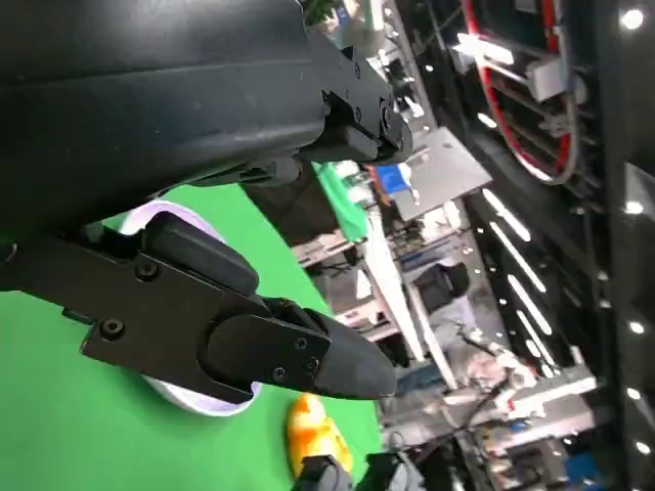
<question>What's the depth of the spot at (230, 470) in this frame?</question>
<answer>33 cm</answer>
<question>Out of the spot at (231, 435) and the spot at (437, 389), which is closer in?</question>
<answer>the spot at (231, 435)</answer>
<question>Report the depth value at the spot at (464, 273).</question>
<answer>347 cm</answer>
